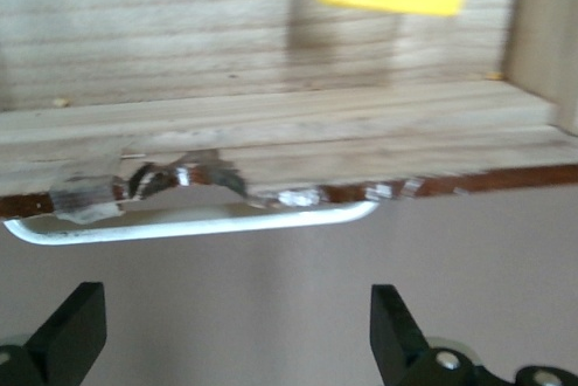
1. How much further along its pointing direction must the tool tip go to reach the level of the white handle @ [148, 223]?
3.3cm.
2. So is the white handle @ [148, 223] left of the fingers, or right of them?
Left.
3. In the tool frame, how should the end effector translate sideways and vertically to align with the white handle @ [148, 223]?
Left: 4.0cm / up: 2.4cm.
